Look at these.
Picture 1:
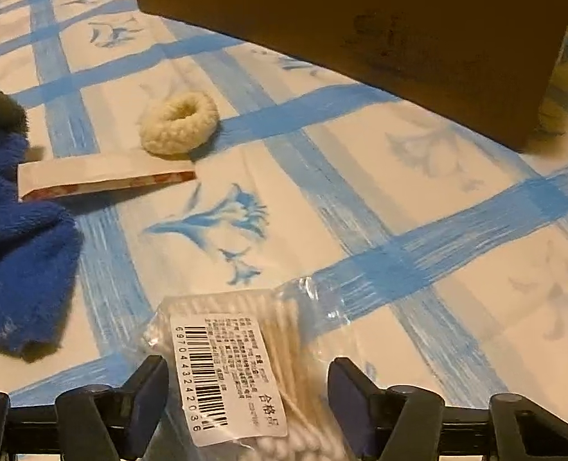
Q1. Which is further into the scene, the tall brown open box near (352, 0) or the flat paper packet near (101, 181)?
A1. tall brown open box

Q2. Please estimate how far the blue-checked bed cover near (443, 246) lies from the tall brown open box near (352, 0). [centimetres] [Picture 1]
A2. 15.9

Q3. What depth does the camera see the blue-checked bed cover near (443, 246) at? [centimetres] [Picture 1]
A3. 21.4

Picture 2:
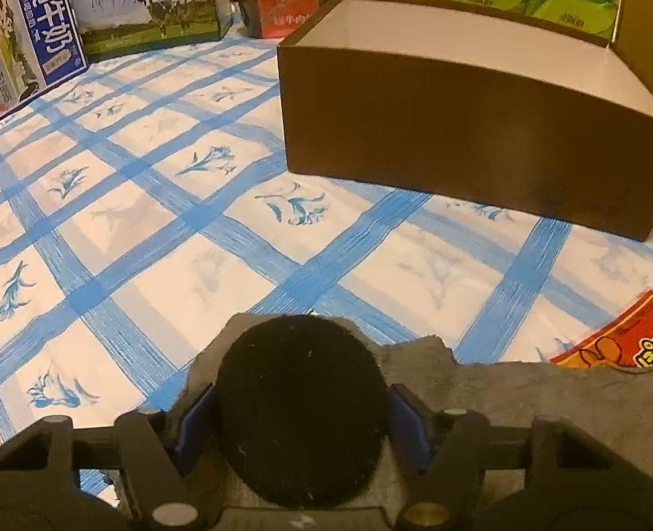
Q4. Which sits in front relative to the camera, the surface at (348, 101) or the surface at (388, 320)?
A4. surface at (388, 320)

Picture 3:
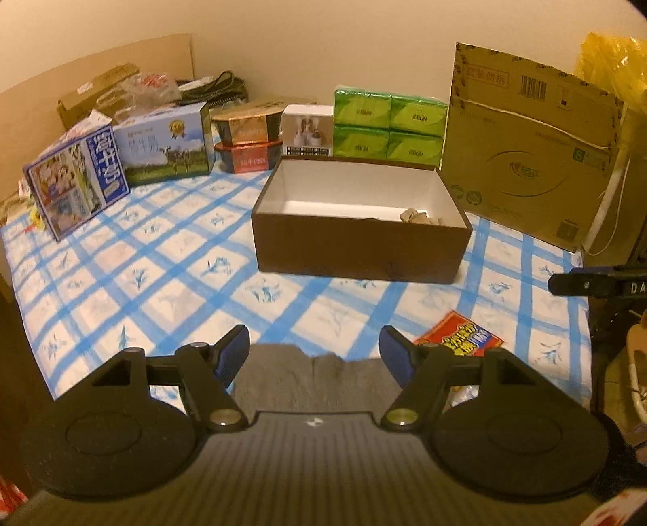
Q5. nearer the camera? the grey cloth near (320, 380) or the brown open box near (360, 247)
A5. grey cloth

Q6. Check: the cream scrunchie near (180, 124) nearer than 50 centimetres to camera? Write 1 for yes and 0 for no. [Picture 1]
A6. 1

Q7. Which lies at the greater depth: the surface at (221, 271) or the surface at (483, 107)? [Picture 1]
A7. surface at (483, 107)

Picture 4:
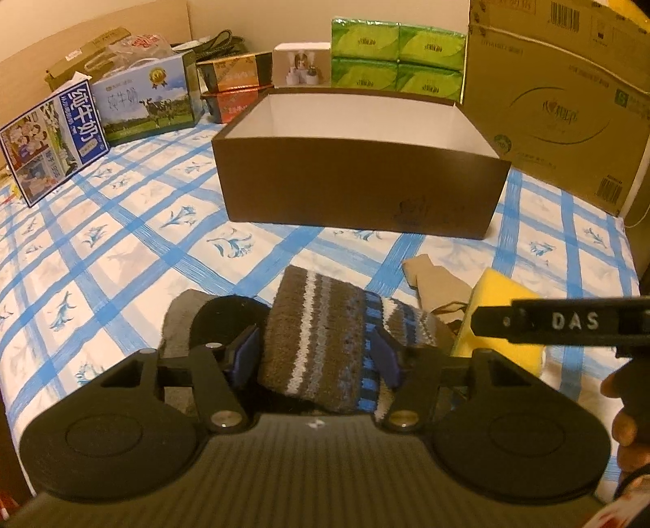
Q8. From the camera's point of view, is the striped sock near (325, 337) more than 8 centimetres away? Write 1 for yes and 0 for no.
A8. 1

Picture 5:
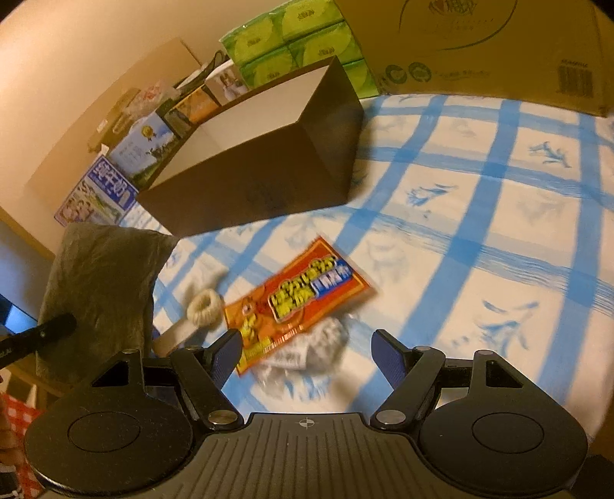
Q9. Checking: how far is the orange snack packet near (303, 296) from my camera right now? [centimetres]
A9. 26.2

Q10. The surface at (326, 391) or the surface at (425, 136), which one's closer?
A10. surface at (326, 391)

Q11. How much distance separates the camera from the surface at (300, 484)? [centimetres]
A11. 3.9

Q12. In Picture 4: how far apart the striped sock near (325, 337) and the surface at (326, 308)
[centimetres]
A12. 1.9

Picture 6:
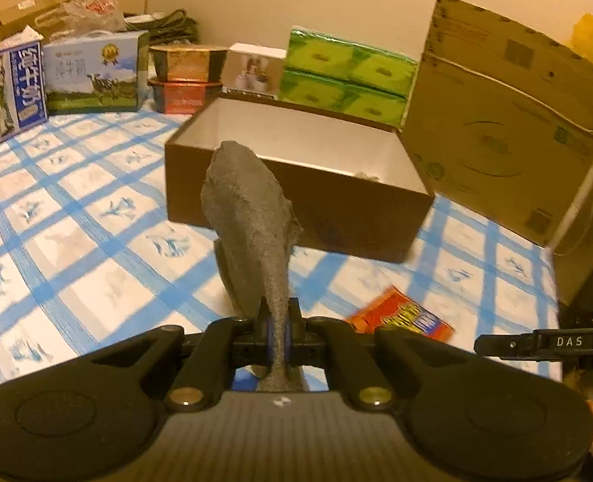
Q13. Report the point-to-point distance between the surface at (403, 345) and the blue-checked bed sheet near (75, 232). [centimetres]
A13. 43.5

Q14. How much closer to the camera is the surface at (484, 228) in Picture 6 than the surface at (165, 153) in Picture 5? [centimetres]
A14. 25.2

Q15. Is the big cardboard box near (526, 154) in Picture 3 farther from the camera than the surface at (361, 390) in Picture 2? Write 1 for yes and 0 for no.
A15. 1

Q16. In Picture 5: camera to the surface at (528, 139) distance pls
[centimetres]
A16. 24.2

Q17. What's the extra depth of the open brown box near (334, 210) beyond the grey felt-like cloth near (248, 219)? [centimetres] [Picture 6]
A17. 25.4

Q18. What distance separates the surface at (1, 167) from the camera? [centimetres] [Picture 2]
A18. 42.9

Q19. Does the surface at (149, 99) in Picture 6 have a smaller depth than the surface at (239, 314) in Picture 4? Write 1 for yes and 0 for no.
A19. 0

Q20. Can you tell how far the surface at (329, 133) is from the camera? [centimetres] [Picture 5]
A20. 30.7

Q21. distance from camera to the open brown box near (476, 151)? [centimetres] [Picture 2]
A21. 31.2

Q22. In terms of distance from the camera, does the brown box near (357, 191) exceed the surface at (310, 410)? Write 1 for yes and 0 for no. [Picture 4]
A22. 1

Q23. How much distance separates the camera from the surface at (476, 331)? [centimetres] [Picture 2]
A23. 26.0

